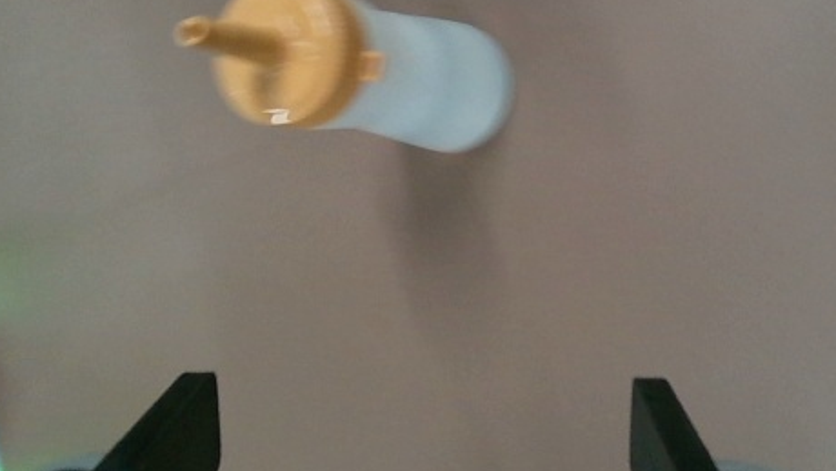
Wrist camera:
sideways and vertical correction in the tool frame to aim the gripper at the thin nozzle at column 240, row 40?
left by 69 mm / up by 83 mm
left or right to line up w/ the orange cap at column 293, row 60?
left
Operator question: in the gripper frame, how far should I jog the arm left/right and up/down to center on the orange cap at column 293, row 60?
left by 53 mm / up by 76 mm
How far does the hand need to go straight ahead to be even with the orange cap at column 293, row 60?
95 mm
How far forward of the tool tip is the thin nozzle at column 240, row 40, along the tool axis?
86 mm
